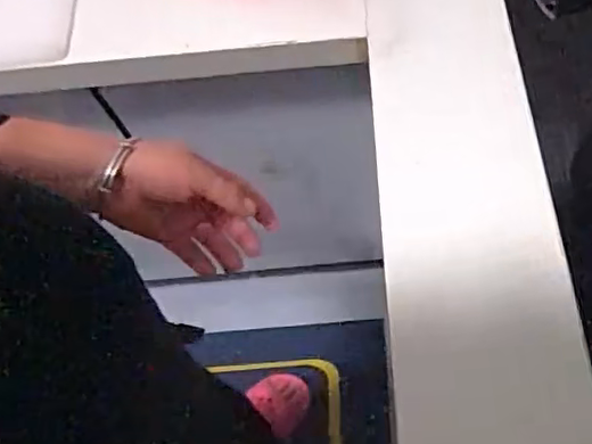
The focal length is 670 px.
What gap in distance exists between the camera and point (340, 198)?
3.749ft

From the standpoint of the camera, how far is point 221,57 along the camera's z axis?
73.3 cm

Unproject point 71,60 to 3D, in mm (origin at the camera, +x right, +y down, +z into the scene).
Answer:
(-239, -177, 762)

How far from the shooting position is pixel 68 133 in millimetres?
507

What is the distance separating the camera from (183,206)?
53.3 cm

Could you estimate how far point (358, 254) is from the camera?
4.275 feet

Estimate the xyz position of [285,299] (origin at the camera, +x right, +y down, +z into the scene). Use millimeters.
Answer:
(-14, 151, 1359)

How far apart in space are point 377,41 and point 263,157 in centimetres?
40.1

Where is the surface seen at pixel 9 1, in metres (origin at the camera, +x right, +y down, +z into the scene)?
(-0.374, -0.296, 0.940)

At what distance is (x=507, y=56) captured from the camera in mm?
666

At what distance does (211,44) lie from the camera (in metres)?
0.729

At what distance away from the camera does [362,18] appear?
713 mm

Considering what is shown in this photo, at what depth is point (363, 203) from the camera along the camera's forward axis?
1.147 meters
